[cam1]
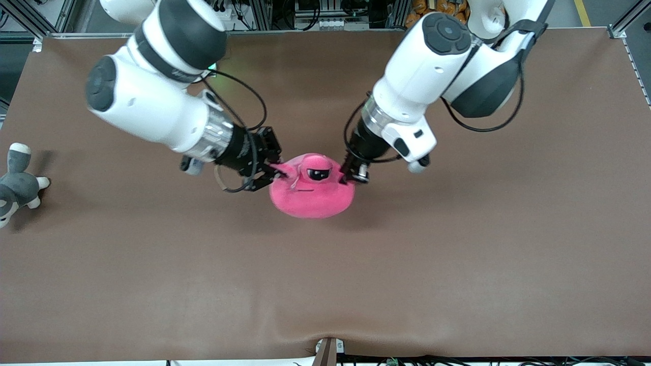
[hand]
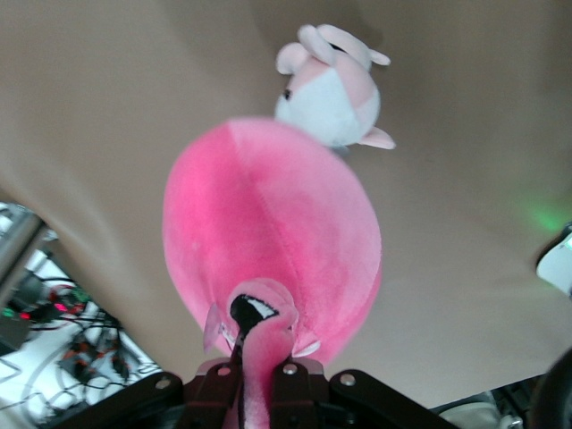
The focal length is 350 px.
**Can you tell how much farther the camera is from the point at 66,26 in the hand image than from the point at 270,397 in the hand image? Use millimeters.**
291

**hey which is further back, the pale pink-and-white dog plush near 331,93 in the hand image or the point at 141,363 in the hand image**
point at 141,363 in the hand image

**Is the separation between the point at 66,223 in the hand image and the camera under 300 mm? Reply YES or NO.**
NO

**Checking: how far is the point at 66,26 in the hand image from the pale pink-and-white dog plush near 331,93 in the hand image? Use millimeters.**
326

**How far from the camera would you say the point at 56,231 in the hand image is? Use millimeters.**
559

